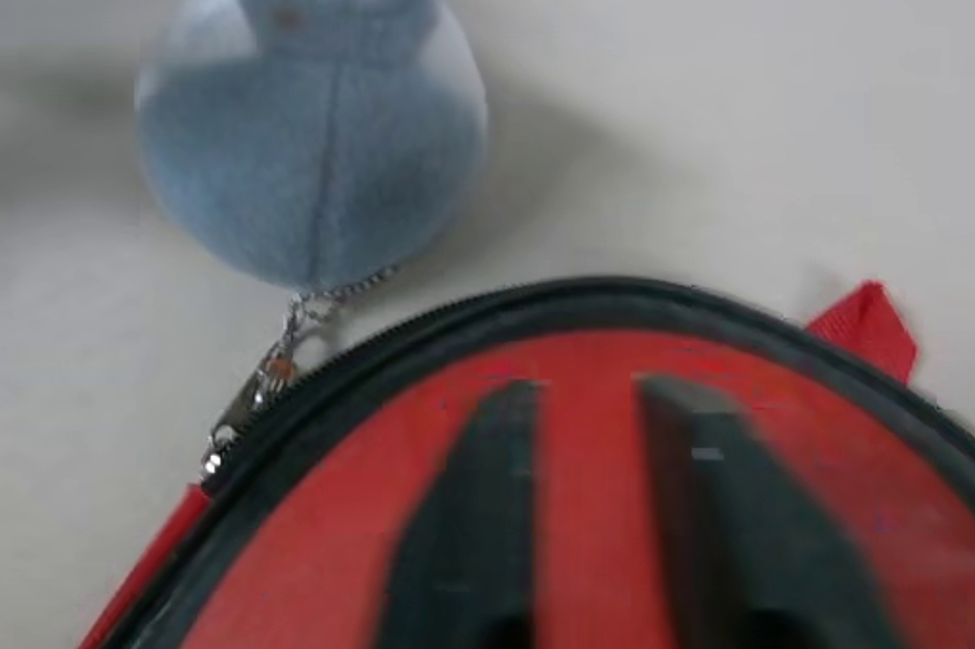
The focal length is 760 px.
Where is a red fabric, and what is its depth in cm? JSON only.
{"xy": [862, 322], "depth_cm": 17.6}
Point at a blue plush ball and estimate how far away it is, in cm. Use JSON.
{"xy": [313, 98], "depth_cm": 14.4}
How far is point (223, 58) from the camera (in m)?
0.143
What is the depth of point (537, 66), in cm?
23.5
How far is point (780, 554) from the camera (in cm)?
6.7
